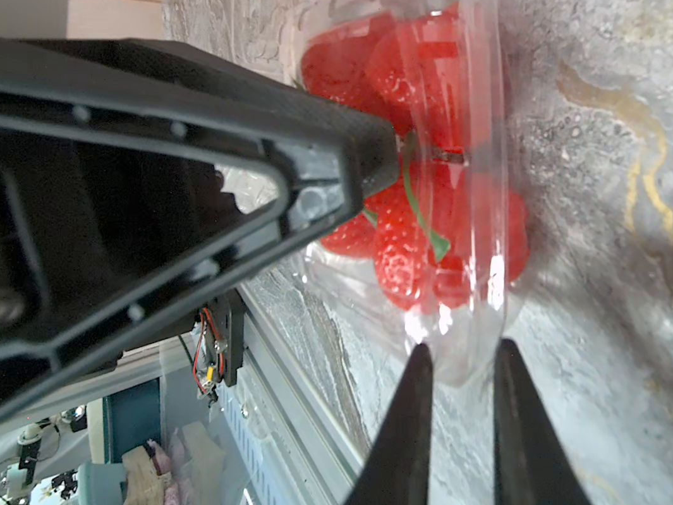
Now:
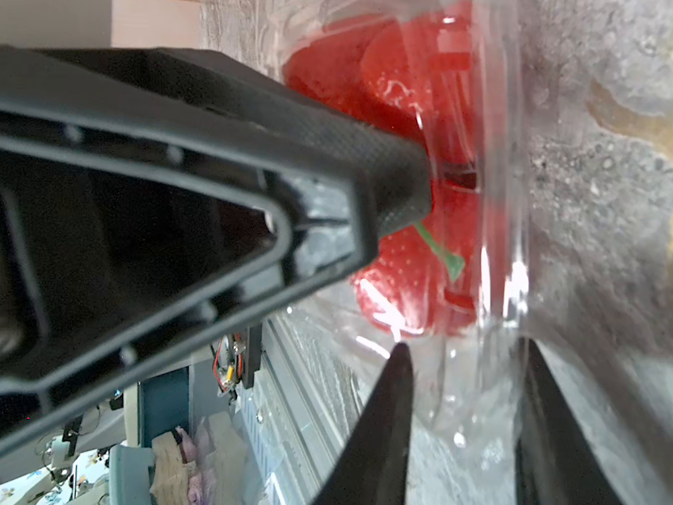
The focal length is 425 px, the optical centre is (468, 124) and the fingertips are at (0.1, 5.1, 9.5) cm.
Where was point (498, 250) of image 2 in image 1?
[486, 219]
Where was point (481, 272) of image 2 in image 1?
[471, 240]
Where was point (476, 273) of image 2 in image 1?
[466, 240]
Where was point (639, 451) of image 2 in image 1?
[607, 371]
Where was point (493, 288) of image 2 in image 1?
[481, 252]
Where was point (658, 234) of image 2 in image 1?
[618, 188]
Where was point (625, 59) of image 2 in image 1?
[588, 43]
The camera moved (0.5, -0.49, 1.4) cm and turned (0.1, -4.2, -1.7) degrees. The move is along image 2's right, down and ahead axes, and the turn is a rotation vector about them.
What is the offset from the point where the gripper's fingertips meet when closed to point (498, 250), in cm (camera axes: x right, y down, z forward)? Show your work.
Match in image 1: (486, 219)
Lens distortion: small
Corrected for the turn = (486, 219) rotated by (-0.1, 4.2, 1.7) degrees = (515, 221)
Disparity in y = 221 − 250 = -29 px
Pixels from centre = 221 − 124 = 97 px
Depth = (focal length × move down − pixels from centre × move ahead) / disparity = (425 × (-0.49) − 97 × 1.4) / (-29) = (-208.25 − 135.8) / (-29) = -344.05 / (-29) = 11.9 cm
Right of the camera ≈ 0.9 cm
Down from the camera ≈ 3.3 cm
Offset = (right, down, depth) − fingertips = (0.9, 3.3, 11.9) − (0.1, 5.1, 9.5) = (0.8, -1.8, 2.4) cm
Between the fingers? no
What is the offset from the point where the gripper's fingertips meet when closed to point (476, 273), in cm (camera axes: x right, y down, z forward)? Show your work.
Match in image 1: (466, 240)
Lens distortion: small
Corrected for the turn = (466, 240) rotated by (-0.1, 4.2, 1.7) degrees = (494, 241)
Disparity in y = 241 − 273 = -32 px
Pixels from centre = 241 − 124 = 117 px
Depth = (focal length × move down − pixels from centre × move ahead) / disparity = (425 × (-0.49) − 117 × 1.4) / (-32) = (-208.25 − 163.8) / (-32) = -372.05 / (-32) = 11.6 cm
Right of the camera ≈ 0.2 cm
Down from the camera ≈ 3.8 cm
Offset = (right, down, depth) − fingertips = (0.2, 3.8, 11.6) − (0.1, 5.1, 9.5) = (0.1, -1.3, 2.1) cm
Between the fingers? no
